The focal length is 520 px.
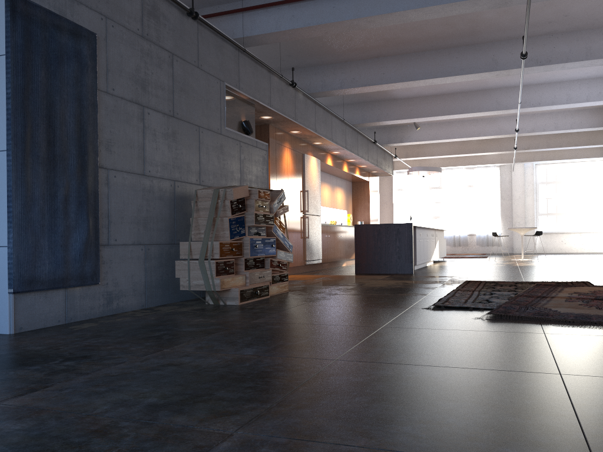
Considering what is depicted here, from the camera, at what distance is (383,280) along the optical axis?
327 inches

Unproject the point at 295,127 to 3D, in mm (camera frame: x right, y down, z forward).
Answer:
(-516, -1994, 9450)

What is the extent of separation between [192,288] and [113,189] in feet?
3.99

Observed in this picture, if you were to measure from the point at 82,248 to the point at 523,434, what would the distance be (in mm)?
3820

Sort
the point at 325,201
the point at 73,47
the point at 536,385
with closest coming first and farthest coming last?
the point at 536,385 < the point at 73,47 < the point at 325,201

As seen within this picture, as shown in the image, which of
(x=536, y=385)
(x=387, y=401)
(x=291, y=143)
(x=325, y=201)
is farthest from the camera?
(x=325, y=201)

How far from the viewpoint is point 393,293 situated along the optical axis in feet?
20.3

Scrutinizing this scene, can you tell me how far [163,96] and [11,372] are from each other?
11.9 ft

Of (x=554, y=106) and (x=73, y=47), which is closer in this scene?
(x=73, y=47)

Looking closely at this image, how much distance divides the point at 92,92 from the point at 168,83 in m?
1.21

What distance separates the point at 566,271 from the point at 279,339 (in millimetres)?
7937

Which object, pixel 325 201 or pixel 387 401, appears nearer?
pixel 387 401

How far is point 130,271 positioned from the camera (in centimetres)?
501

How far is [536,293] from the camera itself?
5723mm

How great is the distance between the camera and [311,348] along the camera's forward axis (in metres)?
3.10

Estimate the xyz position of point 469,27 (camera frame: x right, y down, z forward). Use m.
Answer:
(2.28, -3.30, 8.19)

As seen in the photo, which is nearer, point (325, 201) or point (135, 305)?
point (135, 305)

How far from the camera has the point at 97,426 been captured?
1833 millimetres

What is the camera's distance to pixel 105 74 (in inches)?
187

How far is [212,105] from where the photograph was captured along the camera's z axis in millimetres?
6465

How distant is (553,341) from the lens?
321cm

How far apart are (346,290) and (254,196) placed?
1788 mm

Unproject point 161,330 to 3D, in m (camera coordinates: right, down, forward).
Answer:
(-1.20, 0.69, 3.85)
